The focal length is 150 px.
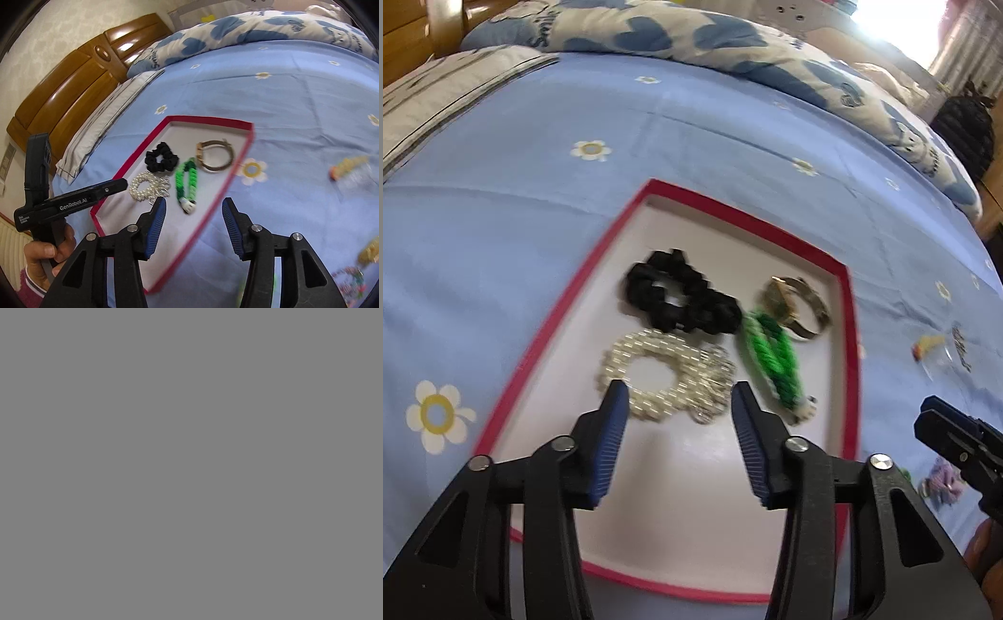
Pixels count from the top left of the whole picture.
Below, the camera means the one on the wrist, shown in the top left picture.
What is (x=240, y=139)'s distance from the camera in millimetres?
234

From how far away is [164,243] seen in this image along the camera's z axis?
17.5cm

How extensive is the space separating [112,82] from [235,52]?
2.863 ft

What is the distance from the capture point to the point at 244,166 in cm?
20.2

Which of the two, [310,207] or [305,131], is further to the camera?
[305,131]

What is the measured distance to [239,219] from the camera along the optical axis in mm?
86

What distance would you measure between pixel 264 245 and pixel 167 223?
0.16m

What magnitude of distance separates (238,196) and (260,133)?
0.12 meters

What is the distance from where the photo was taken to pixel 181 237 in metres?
0.17

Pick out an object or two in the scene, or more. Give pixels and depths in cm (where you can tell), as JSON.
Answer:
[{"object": "loose yellow hair clip", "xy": [350, 166]}, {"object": "blue sheet", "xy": [296, 107], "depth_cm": 21.6}, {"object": "red-rimmed tray", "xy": [214, 124], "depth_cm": 26.8}]

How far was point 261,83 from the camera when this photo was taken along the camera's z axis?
299 mm

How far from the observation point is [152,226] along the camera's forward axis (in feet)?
0.27

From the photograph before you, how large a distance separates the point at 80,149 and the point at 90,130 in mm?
96

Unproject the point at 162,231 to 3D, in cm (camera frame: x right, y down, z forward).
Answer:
(-4.4, 9.8, 18.9)

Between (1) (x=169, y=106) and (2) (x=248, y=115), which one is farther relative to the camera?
(1) (x=169, y=106)

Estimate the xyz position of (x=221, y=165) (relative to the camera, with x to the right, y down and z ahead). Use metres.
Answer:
(0.044, 0.005, 0.219)

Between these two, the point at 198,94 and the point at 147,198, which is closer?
the point at 147,198

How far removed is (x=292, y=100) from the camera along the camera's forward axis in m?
0.23
